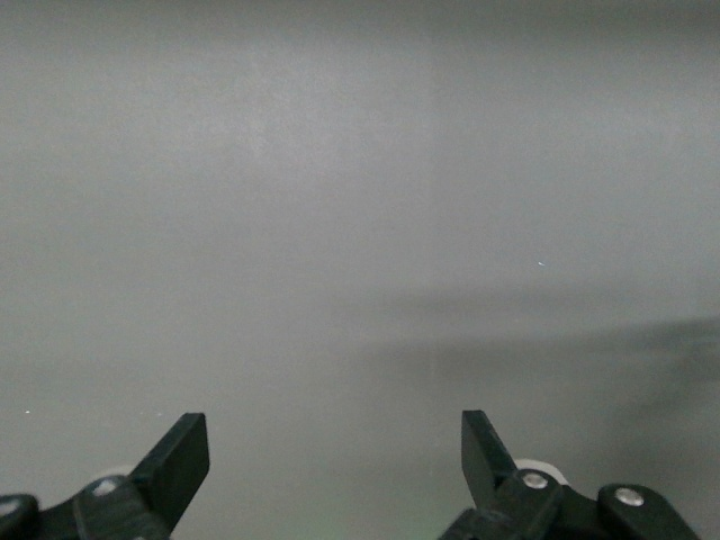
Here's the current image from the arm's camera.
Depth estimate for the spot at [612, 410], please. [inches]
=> Approx. 22.9 inches
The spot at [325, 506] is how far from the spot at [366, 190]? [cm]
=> Approx. 44.4 centimetres
